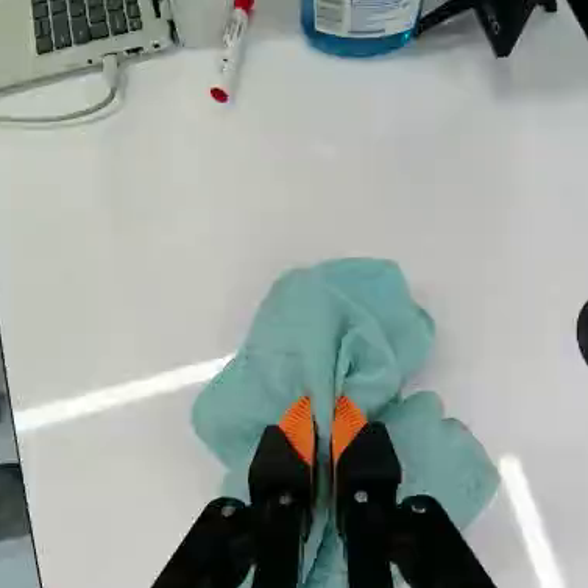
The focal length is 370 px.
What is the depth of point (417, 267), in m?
0.320
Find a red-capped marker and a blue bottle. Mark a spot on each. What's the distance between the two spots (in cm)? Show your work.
Red-capped marker: pixel (222, 91), depth ≈ 33.5 cm
Blue bottle: pixel (361, 5), depth ≈ 30.7 cm
Offset across the image ≈ 13.5 cm
Depth offset = 33.5 − 30.7 = 2.8 cm
Straight-line distance = √(offset across the image² + depth offset²) = √(13.5² + 2.8²) = 13.8 cm
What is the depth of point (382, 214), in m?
0.328
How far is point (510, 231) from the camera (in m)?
0.327
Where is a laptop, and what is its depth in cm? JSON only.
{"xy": [24, 22], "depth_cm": 33.5}
